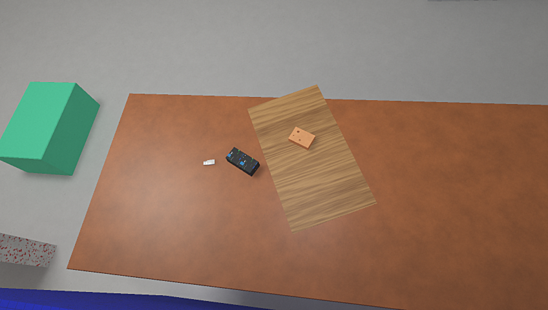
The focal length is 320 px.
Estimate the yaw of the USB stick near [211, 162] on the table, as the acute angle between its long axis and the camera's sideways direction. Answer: approximately 5°
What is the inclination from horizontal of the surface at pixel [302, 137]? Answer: approximately 2°
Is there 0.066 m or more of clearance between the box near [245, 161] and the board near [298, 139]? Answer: yep
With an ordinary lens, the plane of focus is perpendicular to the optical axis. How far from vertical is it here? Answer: approximately 64°
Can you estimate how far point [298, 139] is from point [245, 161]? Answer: approximately 0.176 m
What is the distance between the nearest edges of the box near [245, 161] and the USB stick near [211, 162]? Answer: approximately 0.040 m
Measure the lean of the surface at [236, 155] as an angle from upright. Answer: approximately 90°
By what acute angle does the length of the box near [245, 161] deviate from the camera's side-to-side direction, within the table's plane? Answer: approximately 35°
